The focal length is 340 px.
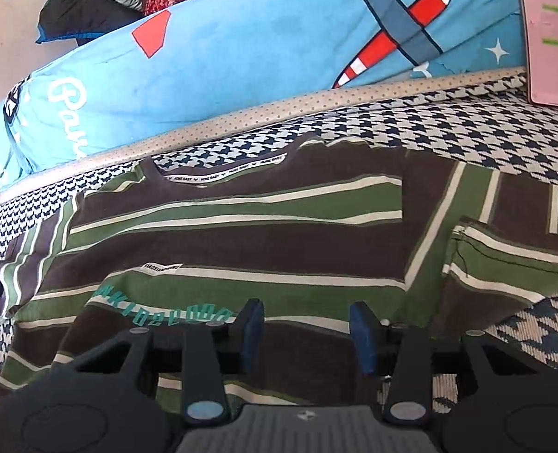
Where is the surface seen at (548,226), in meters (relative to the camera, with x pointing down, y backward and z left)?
(0.000, -0.172, -0.172)

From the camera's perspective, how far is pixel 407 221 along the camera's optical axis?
0.697 feet

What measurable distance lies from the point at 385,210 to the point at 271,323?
0.10 metres

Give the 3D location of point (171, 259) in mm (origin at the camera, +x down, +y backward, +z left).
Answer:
(25, -255, 82)

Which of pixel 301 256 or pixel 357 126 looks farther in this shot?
pixel 357 126

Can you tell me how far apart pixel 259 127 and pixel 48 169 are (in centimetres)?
39.0

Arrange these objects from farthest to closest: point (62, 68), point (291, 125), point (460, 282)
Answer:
point (62, 68) > point (291, 125) > point (460, 282)

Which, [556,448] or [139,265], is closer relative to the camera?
[556,448]

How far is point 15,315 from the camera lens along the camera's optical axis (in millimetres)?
261

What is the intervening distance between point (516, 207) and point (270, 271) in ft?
0.56

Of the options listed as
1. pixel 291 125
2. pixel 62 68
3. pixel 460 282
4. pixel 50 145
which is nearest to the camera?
pixel 460 282

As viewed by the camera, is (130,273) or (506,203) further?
(130,273)

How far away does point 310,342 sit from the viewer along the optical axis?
0.17 m

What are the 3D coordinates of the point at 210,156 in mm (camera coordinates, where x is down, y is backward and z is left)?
(-76, -368, 75)

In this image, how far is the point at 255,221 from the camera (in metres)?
0.25

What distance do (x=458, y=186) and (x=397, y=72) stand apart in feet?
0.64

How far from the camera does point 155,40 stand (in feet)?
1.25

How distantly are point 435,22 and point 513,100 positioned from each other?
0.13 meters

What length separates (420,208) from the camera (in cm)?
21.7

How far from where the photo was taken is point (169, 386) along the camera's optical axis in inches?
6.68

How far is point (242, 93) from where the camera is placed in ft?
1.30

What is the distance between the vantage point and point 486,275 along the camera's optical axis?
16.3cm

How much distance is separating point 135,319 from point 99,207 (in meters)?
0.16
